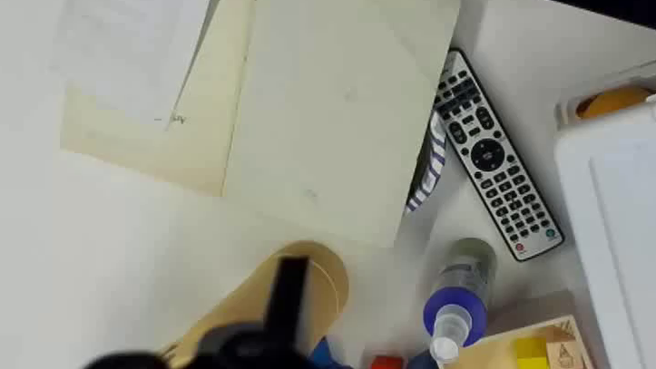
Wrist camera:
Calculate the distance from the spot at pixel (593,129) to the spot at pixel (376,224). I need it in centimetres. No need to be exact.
21 cm.

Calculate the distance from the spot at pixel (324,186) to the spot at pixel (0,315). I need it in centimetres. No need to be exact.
44 cm.

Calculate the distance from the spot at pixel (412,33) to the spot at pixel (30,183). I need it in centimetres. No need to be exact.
44 cm.

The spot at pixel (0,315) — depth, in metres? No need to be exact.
0.78 m.

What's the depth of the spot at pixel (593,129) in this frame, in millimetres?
471 mm.

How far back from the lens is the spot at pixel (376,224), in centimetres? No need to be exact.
60 cm.

